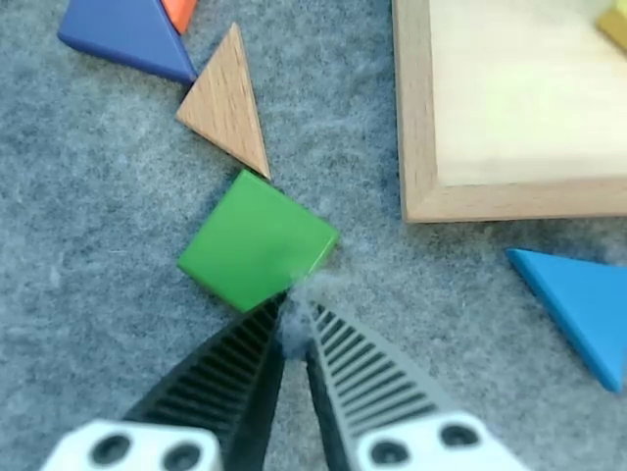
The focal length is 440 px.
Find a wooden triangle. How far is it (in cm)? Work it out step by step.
Location: (227, 103)
Endpoints: (176, 116), (254, 100)
Apparent size = √((254 - 176)² + (116 - 100)²) = 80 px
Actual size ≈ 2.4 cm
Depth = focal length · actual size / apparent size = 440 · 2.4 / 80 = 13.2 cm
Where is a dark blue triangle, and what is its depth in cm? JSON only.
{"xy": [128, 33], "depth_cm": 13.7}
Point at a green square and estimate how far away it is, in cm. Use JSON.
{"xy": [257, 250], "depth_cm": 12.9}
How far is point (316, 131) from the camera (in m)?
0.141
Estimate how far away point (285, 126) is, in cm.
14.2
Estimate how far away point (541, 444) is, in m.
0.129
